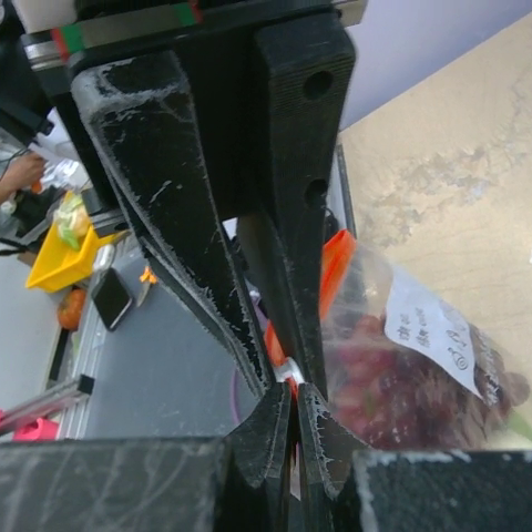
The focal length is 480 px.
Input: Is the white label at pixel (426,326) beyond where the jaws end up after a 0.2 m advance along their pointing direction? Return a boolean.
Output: false
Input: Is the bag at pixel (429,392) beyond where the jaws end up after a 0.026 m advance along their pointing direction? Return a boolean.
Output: true
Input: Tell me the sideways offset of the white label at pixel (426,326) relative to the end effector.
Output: 0.069 m to the right
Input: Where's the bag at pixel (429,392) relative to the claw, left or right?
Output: right
